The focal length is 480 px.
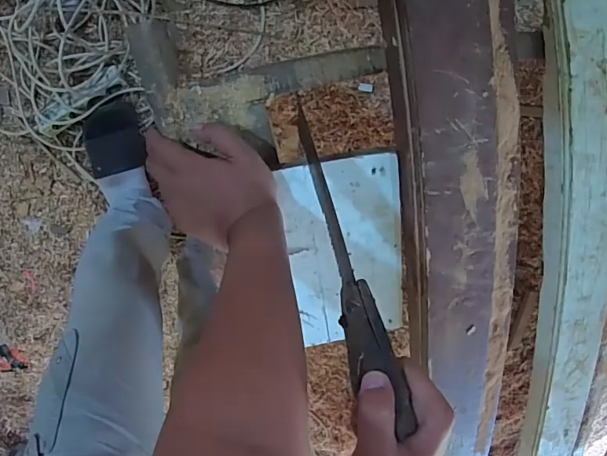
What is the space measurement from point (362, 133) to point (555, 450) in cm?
70.5

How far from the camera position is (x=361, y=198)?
19.58 inches

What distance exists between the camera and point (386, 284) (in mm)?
549

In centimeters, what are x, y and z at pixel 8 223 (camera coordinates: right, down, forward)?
(-70.4, -4.3, 101.1)

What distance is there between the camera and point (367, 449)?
291 mm

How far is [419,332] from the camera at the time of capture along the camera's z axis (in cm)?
54.4

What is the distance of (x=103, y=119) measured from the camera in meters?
0.904

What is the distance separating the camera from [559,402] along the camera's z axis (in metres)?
0.667

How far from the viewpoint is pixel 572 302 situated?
0.586m

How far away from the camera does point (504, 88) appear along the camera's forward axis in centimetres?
43.6

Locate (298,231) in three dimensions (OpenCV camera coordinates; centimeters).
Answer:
(-0.5, 0.3, 50.2)

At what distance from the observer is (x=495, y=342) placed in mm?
574

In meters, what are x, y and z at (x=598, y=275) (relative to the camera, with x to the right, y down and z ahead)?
(0.397, 0.046, 0.563)
